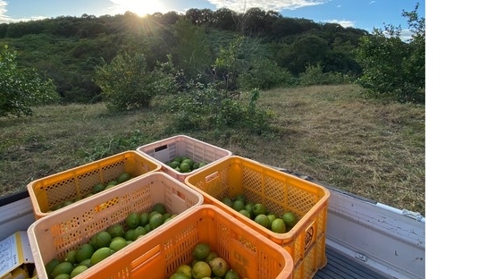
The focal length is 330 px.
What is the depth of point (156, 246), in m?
0.715
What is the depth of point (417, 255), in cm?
85.5
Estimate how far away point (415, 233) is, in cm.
83.7
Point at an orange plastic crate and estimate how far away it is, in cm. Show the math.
Location: (101, 218)
Endpoints: (33, 252), (180, 182)
Size in the image = √((180 − 33)² + (252 − 182)²) = 163 px
Real size ≈ 44.0 cm
Depth = focal length × real size ÷ size in the image = 330 × 44.0 ÷ 163 = 89.1 cm
